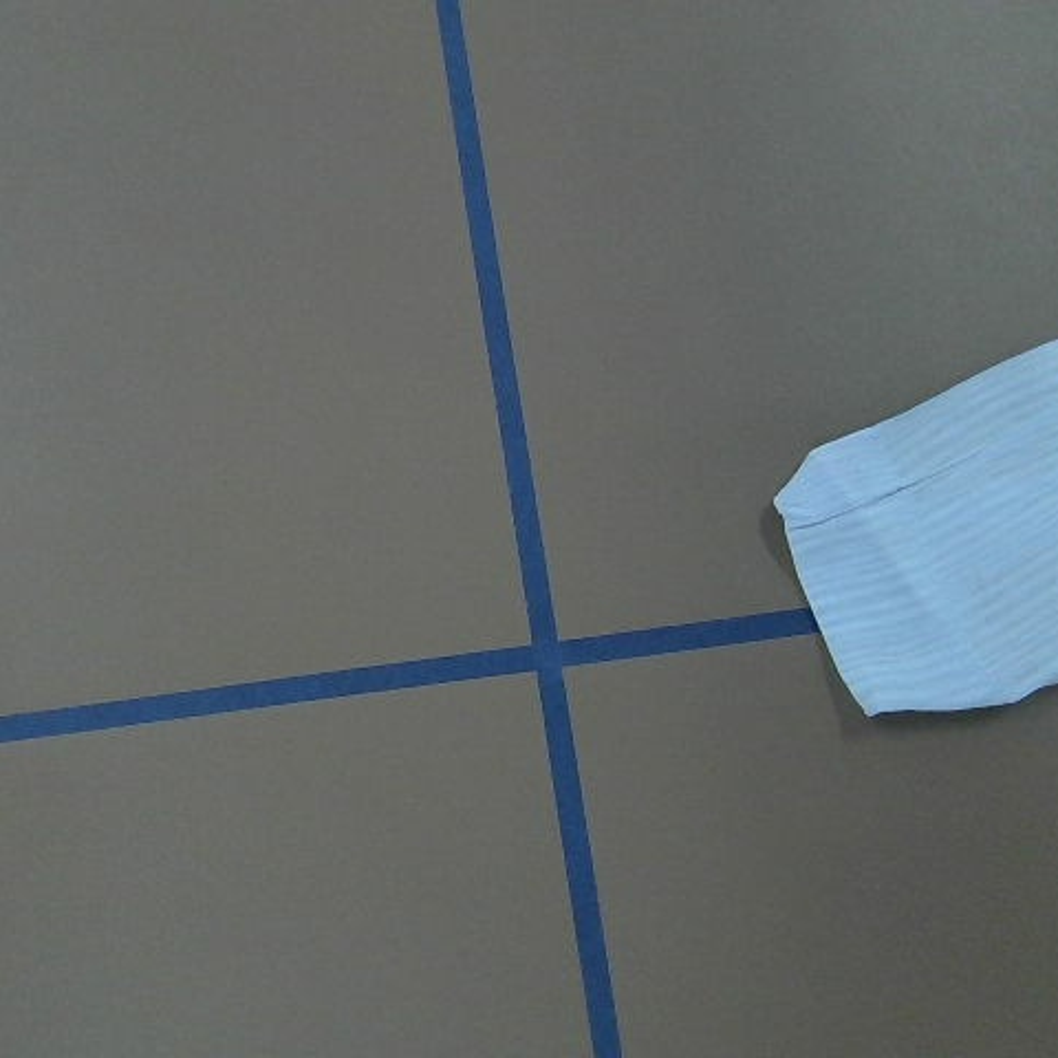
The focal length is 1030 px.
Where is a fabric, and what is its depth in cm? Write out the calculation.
Pixel: (957, 530)
Endpoints: (942, 396), (1053, 681)
Apparent size = sqrt((1053 - 942)^2 + (681 - 396)^2) = 306 px
Physical size ≈ 11.4 cm
Depth = focal length * physical size / apparent size = 1030 * 11.4 / 306 = 38.4 cm
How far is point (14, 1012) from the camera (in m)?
0.382
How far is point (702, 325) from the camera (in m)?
0.412
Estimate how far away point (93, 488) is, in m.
0.414
